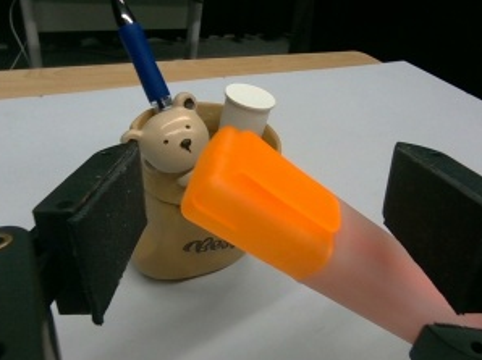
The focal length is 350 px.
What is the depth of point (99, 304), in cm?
8.0
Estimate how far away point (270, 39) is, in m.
2.710
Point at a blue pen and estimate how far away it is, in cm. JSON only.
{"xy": [133, 36], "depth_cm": 17.0}
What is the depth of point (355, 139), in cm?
37.3
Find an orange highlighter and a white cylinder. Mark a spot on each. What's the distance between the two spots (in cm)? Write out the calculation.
Orange highlighter: pixel (254, 200), depth ≈ 7.7 cm
White cylinder: pixel (249, 100), depth ≈ 17.6 cm
Offset in the image plane ≈ 4.5 cm
Depth offset = 17.6 − 7.7 = 9.9 cm
Straight-line distance = √(offset in the image plane² + depth offset²) = √(4.5² + 9.9²) = 10.9 cm
